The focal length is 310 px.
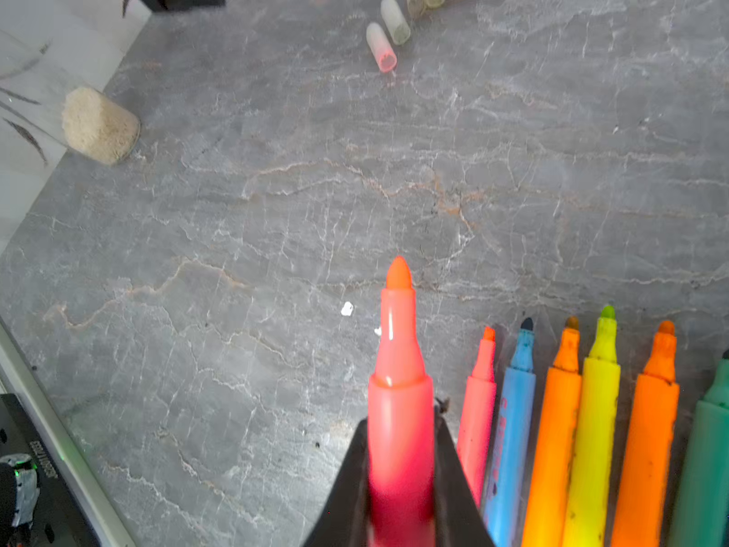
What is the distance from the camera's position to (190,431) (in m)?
0.245

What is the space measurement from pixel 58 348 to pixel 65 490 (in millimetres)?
125

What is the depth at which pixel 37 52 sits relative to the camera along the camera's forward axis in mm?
399

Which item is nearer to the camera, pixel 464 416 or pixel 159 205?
pixel 464 416

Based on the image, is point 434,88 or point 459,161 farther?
point 434,88

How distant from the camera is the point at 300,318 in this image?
0.743 ft

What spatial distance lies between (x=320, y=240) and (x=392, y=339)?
0.536 feet

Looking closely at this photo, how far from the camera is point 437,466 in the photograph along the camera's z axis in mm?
72

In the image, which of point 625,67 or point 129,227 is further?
point 129,227

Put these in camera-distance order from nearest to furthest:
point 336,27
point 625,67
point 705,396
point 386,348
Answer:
point 386,348
point 705,396
point 625,67
point 336,27

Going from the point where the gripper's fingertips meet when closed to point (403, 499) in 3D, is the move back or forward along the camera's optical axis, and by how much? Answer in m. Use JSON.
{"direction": "back", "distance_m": 0.026}

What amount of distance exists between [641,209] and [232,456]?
289 mm

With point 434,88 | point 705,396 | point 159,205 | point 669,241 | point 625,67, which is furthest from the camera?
point 159,205

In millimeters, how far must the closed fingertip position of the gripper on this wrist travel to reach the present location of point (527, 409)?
87

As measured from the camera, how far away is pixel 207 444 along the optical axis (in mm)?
236

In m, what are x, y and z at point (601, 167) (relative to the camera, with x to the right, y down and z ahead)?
(0.137, -0.057, 0.162)

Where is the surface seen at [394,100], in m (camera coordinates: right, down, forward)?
(0.024, -0.126, 0.235)

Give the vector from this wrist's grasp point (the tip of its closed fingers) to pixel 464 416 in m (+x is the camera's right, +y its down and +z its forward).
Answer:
(0.043, 0.023, 0.063)

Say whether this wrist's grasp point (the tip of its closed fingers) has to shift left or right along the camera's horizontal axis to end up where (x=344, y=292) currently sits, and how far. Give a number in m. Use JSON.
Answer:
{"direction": "left", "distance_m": 0.022}

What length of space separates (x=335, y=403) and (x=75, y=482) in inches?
9.17

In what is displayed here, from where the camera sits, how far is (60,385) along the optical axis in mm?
322

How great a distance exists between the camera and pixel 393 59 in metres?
0.238

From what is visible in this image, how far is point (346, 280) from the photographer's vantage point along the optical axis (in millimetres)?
217

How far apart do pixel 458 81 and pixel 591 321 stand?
0.574 feet

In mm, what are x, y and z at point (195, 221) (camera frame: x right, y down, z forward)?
(-150, -45, 298)

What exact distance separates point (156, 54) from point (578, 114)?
475 mm

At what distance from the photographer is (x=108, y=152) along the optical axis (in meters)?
0.363
